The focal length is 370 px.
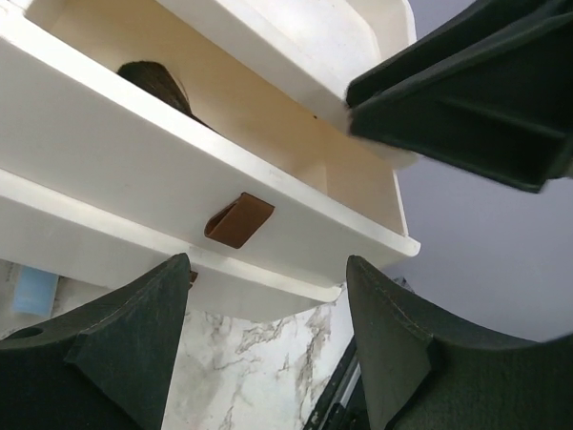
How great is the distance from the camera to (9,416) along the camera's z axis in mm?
55

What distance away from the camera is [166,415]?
318mm

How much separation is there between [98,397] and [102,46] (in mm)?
219

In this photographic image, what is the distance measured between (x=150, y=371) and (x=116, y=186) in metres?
0.104

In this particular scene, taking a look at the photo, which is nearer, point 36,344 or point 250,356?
point 36,344

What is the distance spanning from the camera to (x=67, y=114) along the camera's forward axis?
5.61 inches

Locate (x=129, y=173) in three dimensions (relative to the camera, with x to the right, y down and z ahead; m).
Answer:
(-0.072, -0.019, 0.171)

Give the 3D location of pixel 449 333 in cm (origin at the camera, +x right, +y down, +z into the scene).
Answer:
(3.2, 2.3, 7.3)

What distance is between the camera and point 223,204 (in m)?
0.191

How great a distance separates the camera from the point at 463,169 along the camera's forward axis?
152 mm

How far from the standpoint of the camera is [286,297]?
0.918 feet

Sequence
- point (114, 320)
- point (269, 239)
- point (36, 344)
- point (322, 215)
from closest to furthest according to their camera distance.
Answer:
point (36, 344) → point (114, 320) → point (322, 215) → point (269, 239)

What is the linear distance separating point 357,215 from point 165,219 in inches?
4.30

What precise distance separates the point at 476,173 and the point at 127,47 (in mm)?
217

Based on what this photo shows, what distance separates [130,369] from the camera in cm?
9.1

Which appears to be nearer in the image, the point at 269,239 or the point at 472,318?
the point at 269,239

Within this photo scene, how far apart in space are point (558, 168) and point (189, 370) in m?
0.329

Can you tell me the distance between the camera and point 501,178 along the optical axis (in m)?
0.149

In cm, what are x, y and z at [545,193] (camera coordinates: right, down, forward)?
(35.8, -3.0, 51.3)

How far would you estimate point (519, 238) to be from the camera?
557mm

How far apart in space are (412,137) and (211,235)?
0.110 metres

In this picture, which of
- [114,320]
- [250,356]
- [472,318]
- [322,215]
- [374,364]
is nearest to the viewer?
[114,320]

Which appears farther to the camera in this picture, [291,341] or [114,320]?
[291,341]
